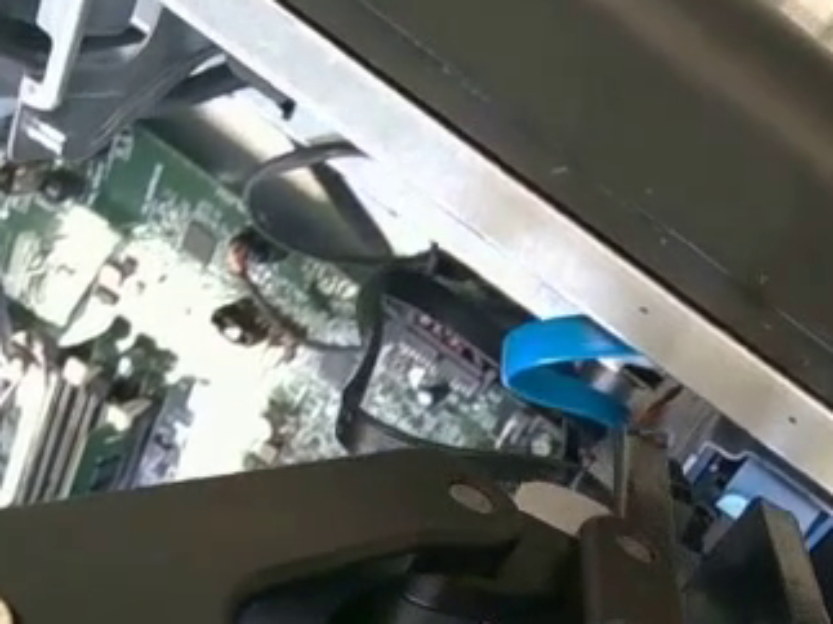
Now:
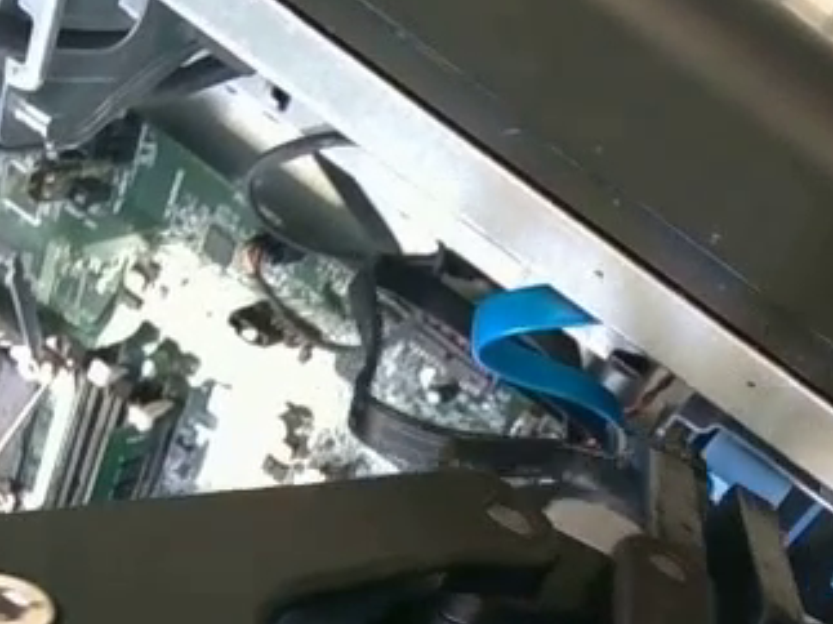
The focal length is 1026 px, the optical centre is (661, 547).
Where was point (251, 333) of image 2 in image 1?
[235, 332]
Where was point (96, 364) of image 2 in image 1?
[71, 362]
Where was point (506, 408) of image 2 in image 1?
[498, 409]
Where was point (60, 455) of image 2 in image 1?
[30, 453]
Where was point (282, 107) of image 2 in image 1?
[287, 115]
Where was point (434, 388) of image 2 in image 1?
[424, 388]
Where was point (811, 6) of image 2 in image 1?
[806, 11]
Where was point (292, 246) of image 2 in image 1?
[278, 245]
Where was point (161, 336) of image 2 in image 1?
[134, 331]
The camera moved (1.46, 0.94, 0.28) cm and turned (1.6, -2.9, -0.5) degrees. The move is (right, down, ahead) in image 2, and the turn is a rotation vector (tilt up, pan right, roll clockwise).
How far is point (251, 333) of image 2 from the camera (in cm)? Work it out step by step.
Match in image 1: (235, 332)
Lens distortion: small
With the camera's turn undone = (235, 332) rotated by (-1.6, 2.9, 0.5) degrees = (298, 362)
Disparity in x = 298 - 251 = 47 px
Pixels from centre = 298 - 661 = -363 px
Depth = (focal length · move right - pixels from centre · move ahead) / disparity = (1026 · 1.46 - (-363) · 0.28) / 47 = (1497.96 - (-101.64)) / 47 = 1599.6 / 47 = 34.0 cm
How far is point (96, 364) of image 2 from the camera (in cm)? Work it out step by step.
Match in image 1: (71, 362)
Lens distortion: small
With the camera's turn undone = (71, 362) rotated by (-1.6, 2.9, 0.5) degrees = (142, 391)
Disparity in x = 142 - 96 = 46 px
Pixels from centre = 142 - 661 = -519 px
Depth = (focal length · move right - pixels from centre · move ahead) / disparity = (1026 · 1.46 - (-519) · 0.28) / 46 = (1497.96 - (-145.32)) / 46 = 1643.28 / 46 = 35.7 cm
